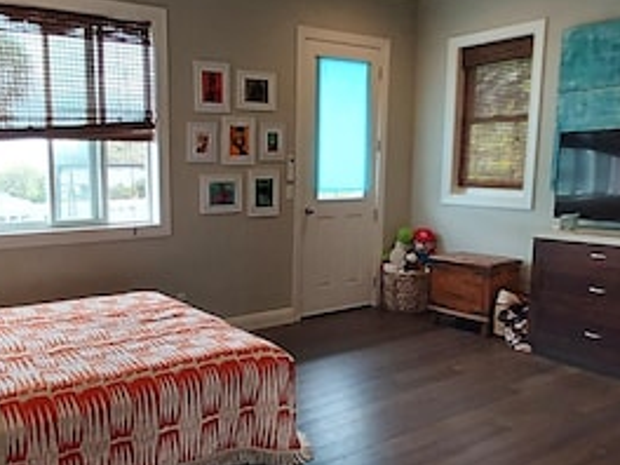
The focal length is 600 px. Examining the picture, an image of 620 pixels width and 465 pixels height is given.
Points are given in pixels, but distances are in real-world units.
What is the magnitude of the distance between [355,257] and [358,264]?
0.22 ft

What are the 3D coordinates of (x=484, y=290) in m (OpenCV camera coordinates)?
(1.20, 0.41, 4.43)

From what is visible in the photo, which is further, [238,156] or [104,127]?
[238,156]

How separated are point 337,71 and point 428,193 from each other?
1.30 metres

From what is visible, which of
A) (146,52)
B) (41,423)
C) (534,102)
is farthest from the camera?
(534,102)

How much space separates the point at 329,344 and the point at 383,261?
1.26 meters

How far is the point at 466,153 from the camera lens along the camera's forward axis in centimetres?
502

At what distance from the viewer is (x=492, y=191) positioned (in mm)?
4836

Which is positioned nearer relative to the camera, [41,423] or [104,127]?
[41,423]

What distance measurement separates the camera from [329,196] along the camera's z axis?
4.82 m

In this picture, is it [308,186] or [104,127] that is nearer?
[104,127]

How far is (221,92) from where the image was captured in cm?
404

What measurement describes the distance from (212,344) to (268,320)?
6.85 ft

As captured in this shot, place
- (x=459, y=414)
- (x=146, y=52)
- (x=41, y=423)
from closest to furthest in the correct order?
(x=41, y=423)
(x=459, y=414)
(x=146, y=52)

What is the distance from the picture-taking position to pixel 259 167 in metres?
4.33

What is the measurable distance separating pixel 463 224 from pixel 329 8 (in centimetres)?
198

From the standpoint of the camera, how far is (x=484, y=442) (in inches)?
111

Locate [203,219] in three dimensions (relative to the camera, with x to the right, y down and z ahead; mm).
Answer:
(-759, -90, 4087)

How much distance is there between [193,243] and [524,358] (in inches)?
89.4

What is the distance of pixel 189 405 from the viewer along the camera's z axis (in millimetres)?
2216

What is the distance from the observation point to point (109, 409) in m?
2.03

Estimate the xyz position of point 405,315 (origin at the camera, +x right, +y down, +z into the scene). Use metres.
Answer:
(0.72, 0.66, 4.92)

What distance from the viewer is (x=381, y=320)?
477cm
